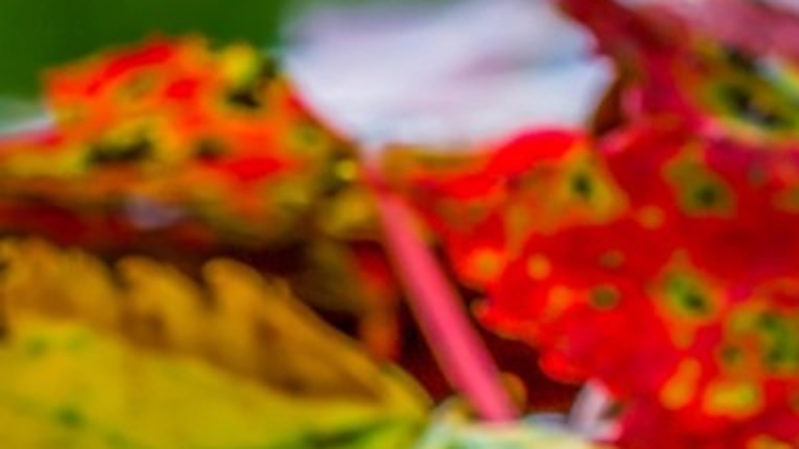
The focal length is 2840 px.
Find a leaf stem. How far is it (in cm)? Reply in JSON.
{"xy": [441, 311], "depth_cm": 23.5}
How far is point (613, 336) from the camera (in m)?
0.205
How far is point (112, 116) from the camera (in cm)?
22.8
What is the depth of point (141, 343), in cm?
22.1
